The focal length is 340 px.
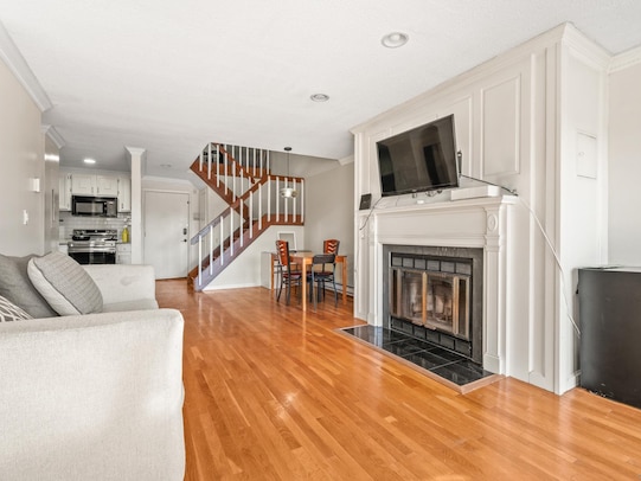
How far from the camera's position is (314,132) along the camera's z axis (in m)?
4.30

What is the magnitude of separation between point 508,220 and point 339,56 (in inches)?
67.5

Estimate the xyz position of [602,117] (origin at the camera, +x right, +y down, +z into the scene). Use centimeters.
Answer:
(207, -90, 250)

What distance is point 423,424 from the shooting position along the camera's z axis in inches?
73.0

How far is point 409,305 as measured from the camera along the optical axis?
3426 mm

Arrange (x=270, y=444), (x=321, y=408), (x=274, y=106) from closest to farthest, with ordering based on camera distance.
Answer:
(x=270, y=444) → (x=321, y=408) → (x=274, y=106)

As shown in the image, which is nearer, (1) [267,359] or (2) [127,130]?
(1) [267,359]

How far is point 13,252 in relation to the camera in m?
2.70

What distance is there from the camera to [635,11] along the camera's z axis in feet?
6.43

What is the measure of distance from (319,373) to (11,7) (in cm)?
298

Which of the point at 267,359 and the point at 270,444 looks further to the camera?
the point at 267,359

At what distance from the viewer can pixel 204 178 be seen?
6548 millimetres

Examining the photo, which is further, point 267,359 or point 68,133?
point 68,133

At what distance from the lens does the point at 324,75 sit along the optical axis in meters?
2.77

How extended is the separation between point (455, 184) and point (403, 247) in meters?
0.86

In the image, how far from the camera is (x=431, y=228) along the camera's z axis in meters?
3.04

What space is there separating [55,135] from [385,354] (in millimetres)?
4770

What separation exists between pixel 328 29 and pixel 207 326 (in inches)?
124

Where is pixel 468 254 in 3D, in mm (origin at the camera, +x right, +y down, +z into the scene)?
(1204, 111, 2763)

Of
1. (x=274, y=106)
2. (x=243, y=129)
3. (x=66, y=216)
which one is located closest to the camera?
(x=274, y=106)

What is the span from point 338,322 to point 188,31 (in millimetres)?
3079

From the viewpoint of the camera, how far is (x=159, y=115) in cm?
366

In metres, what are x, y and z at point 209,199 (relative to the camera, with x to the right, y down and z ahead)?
(-2.48, -0.91, 7.60)
